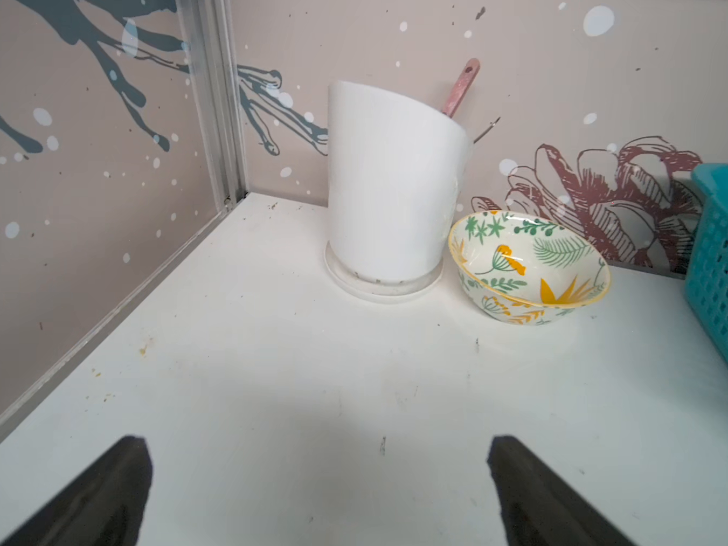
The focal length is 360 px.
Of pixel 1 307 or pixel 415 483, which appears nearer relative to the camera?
pixel 415 483

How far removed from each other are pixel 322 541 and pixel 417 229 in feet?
0.65

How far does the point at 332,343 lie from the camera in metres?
0.30

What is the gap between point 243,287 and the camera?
1.134 feet

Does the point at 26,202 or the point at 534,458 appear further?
the point at 26,202

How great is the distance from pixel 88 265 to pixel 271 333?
201mm

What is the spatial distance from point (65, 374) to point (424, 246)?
0.34 metres

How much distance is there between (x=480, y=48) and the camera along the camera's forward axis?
368 millimetres

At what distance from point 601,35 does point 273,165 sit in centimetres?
38.1

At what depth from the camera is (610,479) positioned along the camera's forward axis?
0.25m

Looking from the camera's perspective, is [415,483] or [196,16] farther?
[196,16]

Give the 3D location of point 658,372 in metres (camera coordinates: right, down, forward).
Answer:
(0.224, 0.070, 0.312)

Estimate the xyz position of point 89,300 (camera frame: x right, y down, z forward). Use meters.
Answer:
(-0.279, 0.026, 0.341)

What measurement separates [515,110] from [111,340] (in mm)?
443

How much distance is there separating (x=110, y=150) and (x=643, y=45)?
1.664ft

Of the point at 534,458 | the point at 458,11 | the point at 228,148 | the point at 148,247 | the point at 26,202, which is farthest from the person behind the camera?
the point at 228,148

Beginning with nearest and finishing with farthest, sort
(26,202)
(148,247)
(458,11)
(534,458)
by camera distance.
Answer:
1. (534,458)
2. (26,202)
3. (458,11)
4. (148,247)

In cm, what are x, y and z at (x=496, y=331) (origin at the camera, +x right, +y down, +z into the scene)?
(11.1, 4.5, 33.0)

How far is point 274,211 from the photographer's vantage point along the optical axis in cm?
44.2

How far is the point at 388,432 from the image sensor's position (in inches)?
10.11

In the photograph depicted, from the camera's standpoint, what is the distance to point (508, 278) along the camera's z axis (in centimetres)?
36.3

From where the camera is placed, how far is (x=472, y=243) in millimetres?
360

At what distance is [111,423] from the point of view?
240 millimetres
